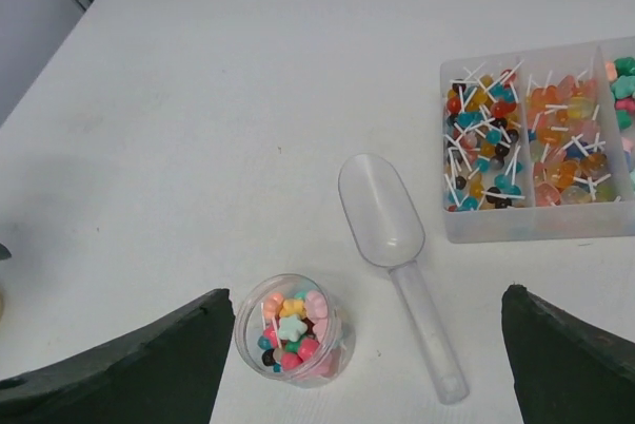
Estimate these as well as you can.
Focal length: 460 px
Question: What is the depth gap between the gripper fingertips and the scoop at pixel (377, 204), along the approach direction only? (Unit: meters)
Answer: 0.24 m

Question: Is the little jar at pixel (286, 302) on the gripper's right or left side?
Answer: Left

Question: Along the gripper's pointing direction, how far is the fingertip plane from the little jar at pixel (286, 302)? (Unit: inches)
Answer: 5 in

